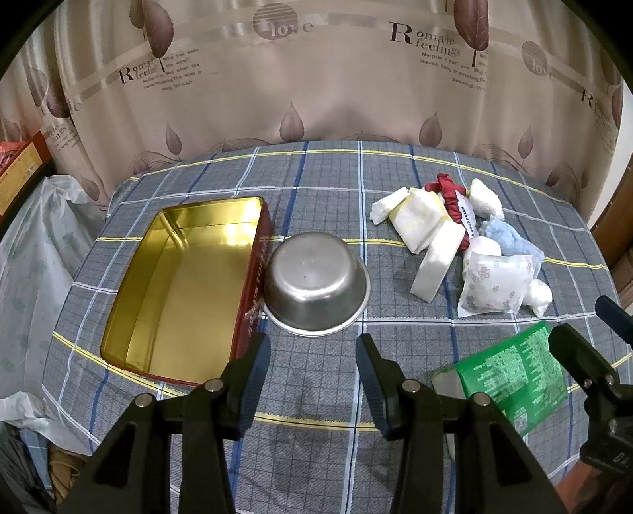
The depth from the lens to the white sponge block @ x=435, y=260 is 21.1 centimetres.
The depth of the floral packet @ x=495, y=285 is 20.8 centimetres.
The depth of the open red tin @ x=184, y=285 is 28.1 centimetres.
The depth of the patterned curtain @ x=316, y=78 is 35.5 centimetres.
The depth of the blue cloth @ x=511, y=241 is 26.0 centimetres.
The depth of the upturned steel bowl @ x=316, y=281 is 23.2 centimetres.
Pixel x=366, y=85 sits 35.9 centimetres from the camera.
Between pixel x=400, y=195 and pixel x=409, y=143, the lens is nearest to pixel x=400, y=195.
